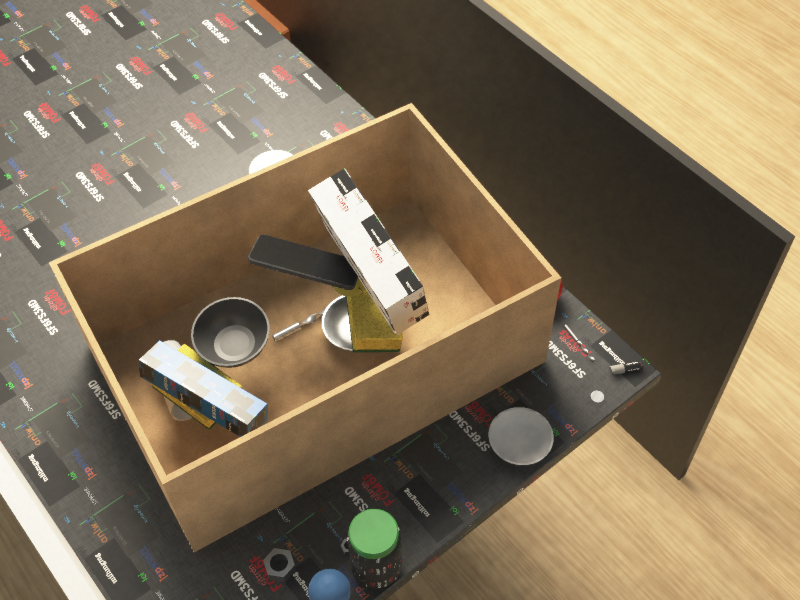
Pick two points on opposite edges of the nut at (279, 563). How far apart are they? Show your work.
Physical span ≈ 4.8 cm
Opposite edges: (274, 548), (285, 581)
Span in pixels = √((285 - 274)² + (581 - 548)²) = 35 px
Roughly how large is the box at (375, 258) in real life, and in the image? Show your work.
Physical span ≈ 24.4 cm
Opposite edges: (324, 180), (416, 321)
Span in pixels = √((416 - 324)² + (321 - 180)²) = 168 px
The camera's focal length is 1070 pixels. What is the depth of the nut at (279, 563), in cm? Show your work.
Depth = focal length · physical span / span in pixels = 1070 · 4.8 / 35 = 146.7 cm
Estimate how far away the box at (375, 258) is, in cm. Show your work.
Depth = focal length · physical span / span in pixels = 1070 · 24.4 / 168 = 155.4 cm
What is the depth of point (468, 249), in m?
1.714
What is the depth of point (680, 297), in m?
1.877
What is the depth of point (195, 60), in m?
2.061
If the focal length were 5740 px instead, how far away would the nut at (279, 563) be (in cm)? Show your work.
Depth = focal length · physical span / span in pixels = 5740 · 4.8 / 35 = 787.2 cm
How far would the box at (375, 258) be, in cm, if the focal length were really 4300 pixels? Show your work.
Depth = focal length · physical span / span in pixels = 4300 · 24.4 / 168 = 624.5 cm
